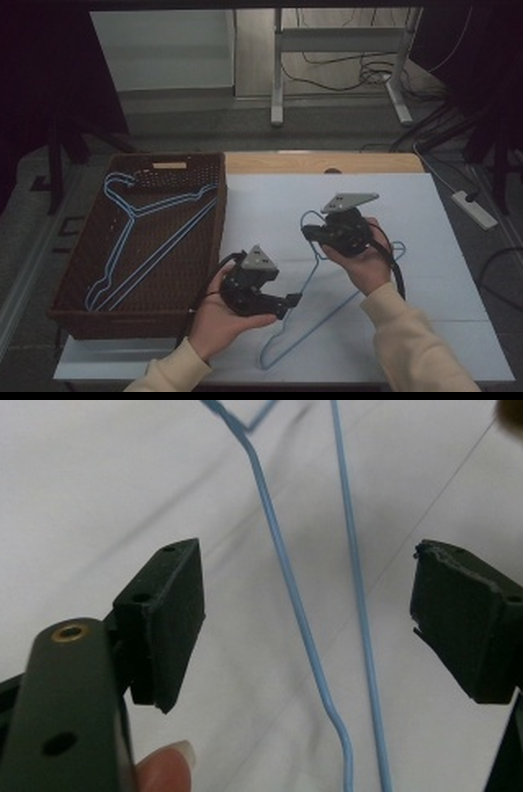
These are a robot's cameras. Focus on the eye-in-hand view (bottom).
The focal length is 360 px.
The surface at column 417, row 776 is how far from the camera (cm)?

17.8 cm.

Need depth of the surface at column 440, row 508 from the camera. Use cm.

26.6 cm.

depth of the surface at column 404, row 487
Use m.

0.271 m.

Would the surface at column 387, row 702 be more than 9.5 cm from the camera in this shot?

Yes.

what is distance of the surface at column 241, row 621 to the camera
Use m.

0.205 m.

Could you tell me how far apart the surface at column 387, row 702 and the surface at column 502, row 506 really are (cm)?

20.1 cm.

